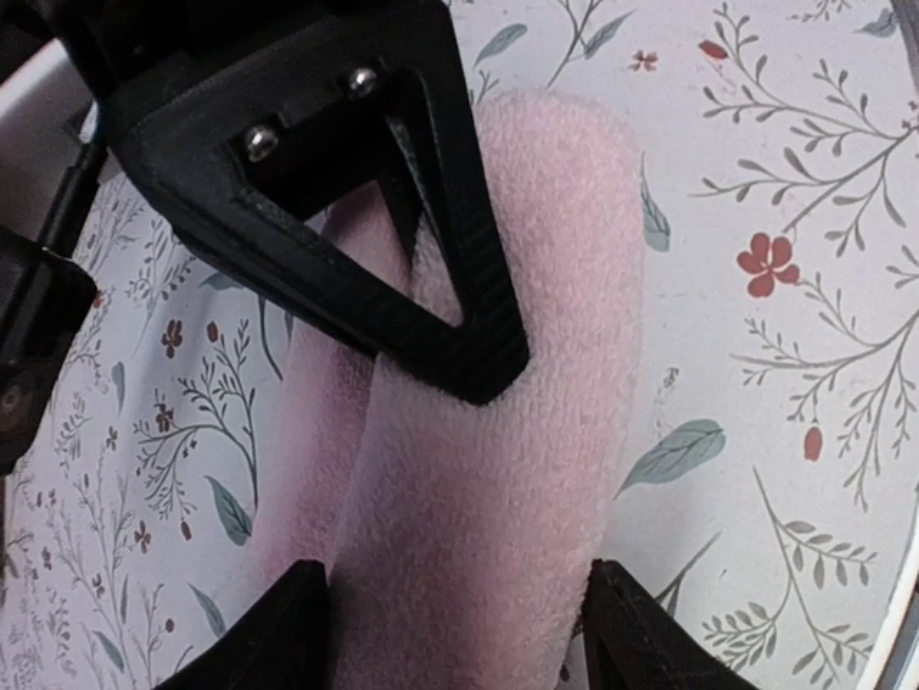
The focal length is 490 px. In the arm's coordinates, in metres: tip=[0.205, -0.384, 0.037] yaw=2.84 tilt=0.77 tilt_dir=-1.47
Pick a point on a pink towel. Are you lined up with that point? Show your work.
Pink towel: pixel (451, 516)
Where the gripper would land if lowered straight down: (456, 585)
Error right in the image ≈ 0.001 m
Error up in the image ≈ 0.016 m
Image right, in the arm's axes = (cos(yaw), sin(yaw)) = (cos(2.84), sin(2.84)) = (-0.955, 0.297)
Image up, in the arm's axes = (-sin(yaw), cos(yaw)) = (-0.297, -0.955)
Move = error right * image right + error up * image up = 0.001 * (-0.955, 0.297) + 0.016 * (-0.297, -0.955) = (-0.006, -0.015) m
Goal = tip + move = (0.205, -0.384) + (-0.006, -0.015) = (0.199, -0.399) m
Distance to move = sqrt((-0.006)^2 + (-0.015)^2) = 0.016 m
Lined up (within 0.02 m)? 0.016 < 0.02, so yes
